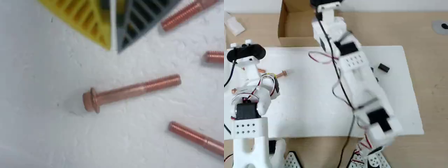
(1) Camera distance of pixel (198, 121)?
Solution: 6.6 inches.
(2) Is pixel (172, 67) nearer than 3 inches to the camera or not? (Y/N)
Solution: N.
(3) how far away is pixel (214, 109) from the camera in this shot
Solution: 6.4 inches.
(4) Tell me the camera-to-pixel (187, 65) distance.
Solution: 6.5 inches.
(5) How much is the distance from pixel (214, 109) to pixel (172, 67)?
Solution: 2.4 inches.
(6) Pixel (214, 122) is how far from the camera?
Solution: 6.5 inches.
